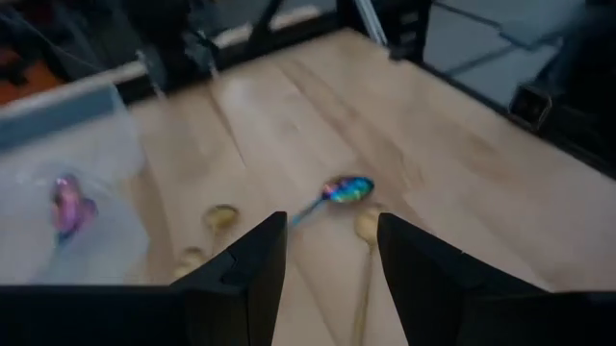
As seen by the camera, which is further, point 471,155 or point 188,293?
point 471,155

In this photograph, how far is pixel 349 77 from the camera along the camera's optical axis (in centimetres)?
54.3

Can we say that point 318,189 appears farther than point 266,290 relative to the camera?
Yes

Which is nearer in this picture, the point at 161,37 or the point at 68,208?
the point at 68,208

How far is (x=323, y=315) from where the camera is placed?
0.27m

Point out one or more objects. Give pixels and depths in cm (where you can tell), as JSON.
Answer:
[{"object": "clear tub", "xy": [67, 193]}, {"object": "iridescent spoon", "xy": [346, 188], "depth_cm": 35.3}]

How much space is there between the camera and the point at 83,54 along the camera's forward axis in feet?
8.62

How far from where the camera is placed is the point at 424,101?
18.39 inches

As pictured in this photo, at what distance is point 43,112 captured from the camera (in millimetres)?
539

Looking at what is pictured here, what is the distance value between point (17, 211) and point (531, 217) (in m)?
0.63

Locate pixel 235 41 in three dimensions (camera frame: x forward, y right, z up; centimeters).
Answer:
(66.2, -15.9, 28.7)

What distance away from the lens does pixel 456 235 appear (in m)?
0.31

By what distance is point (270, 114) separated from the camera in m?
0.50

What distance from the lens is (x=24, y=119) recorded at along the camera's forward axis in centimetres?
53.4

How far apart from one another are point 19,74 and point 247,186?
2458 mm

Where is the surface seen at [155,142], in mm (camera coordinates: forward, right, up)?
(487, -243, 52)

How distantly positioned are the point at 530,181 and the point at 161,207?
0.44 metres

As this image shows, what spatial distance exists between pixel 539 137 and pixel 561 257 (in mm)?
168
